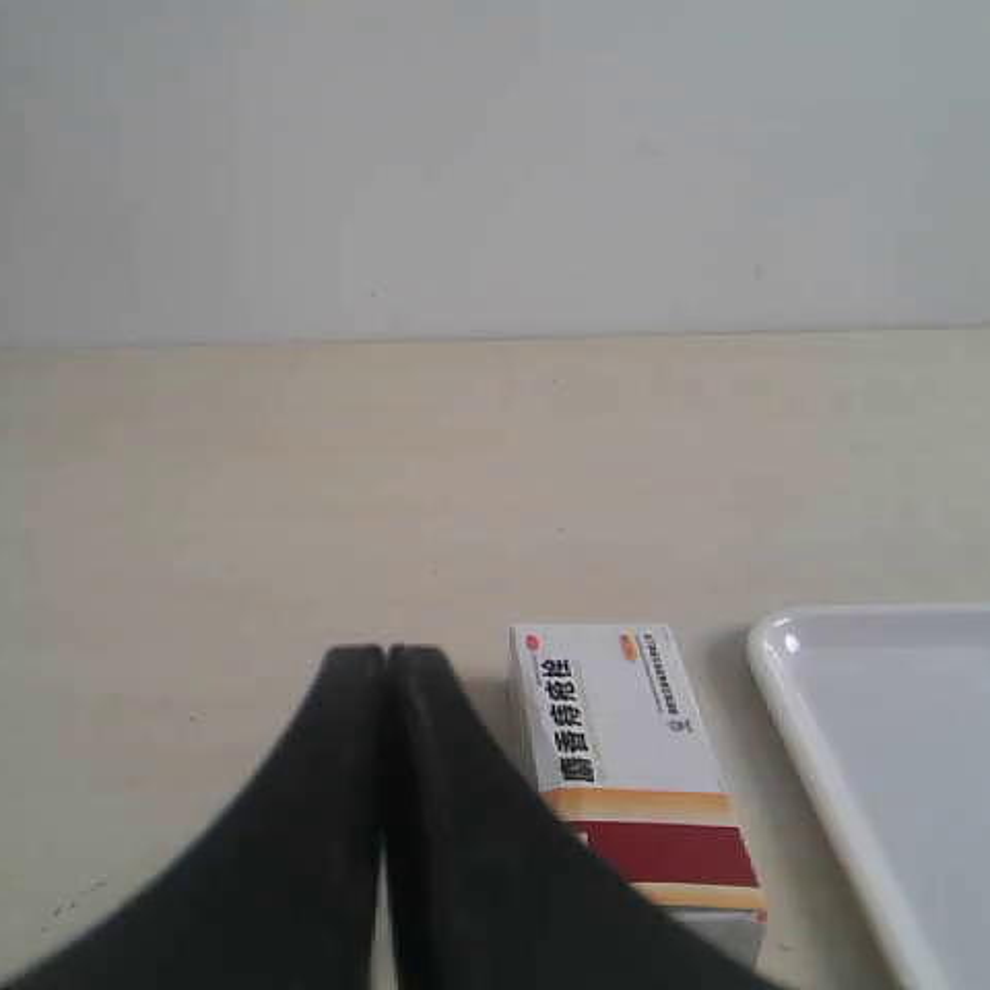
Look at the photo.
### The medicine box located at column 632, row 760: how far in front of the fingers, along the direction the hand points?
16.3 centimeters.

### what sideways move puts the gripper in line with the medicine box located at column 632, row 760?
Right by 7.6 centimeters.

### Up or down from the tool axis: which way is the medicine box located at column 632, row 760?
Down.

